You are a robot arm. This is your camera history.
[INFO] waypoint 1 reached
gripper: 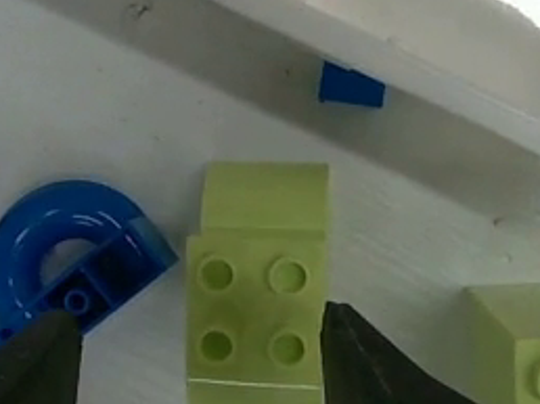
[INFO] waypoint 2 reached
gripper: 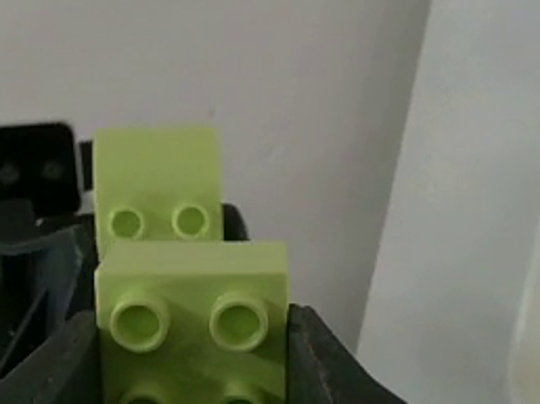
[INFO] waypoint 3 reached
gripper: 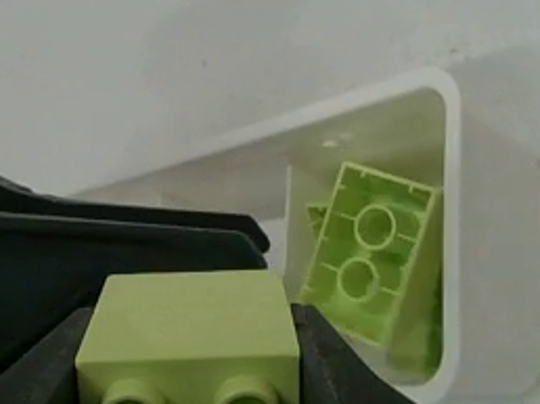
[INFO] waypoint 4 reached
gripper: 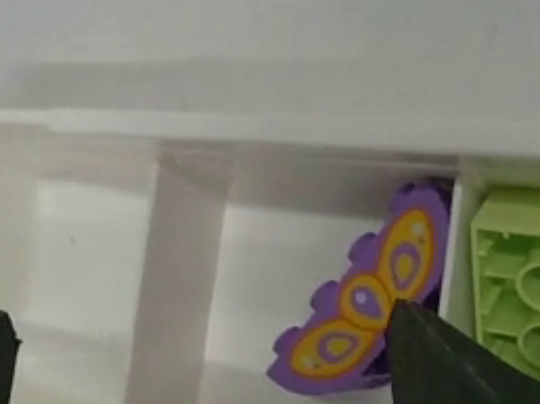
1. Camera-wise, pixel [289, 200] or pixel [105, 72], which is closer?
Pixel [289, 200]
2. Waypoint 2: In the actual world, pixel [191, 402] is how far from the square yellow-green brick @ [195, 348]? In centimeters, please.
0.9 cm
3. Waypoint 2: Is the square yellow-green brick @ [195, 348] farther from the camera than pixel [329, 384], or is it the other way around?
The square yellow-green brick @ [195, 348]
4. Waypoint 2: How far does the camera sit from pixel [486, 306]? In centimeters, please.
51.8 cm
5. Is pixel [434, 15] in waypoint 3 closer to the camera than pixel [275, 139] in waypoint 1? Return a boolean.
False
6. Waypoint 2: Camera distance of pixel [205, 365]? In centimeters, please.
13.6 cm
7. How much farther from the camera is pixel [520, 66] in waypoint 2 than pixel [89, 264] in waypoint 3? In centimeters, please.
33.8 cm
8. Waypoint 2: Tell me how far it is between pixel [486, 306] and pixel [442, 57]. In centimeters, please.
24.3 cm
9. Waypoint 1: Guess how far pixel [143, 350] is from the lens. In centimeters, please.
22.8 cm
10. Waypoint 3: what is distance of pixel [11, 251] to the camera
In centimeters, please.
19.6 cm
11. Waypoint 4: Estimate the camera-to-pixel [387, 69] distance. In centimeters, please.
24.5 cm
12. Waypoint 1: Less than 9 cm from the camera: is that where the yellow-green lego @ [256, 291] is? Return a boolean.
False
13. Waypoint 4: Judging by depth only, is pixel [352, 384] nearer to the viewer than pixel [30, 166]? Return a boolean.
True
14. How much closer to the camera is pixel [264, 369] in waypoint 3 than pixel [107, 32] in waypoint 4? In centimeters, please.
18.8 cm
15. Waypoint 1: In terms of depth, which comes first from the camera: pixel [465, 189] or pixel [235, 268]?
Pixel [235, 268]
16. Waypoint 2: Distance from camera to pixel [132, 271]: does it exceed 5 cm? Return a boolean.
True
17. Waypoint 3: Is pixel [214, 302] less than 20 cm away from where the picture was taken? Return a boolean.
True
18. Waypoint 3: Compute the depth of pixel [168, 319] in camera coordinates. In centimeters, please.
13.0 cm
